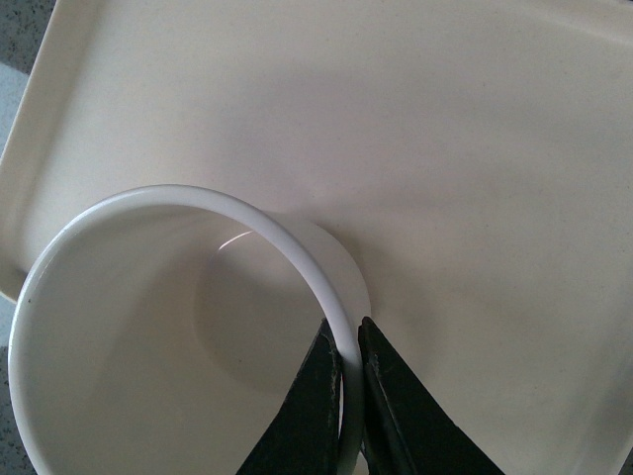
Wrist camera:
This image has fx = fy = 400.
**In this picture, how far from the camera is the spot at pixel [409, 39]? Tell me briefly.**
The camera depth at the spot at pixel [409, 39] is 0.171m.

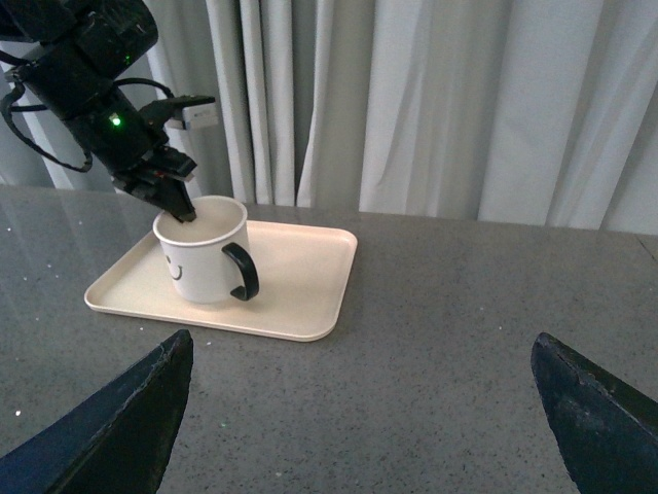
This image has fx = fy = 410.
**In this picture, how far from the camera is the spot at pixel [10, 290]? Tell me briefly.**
The camera depth at the spot at pixel [10, 290] is 0.512m.

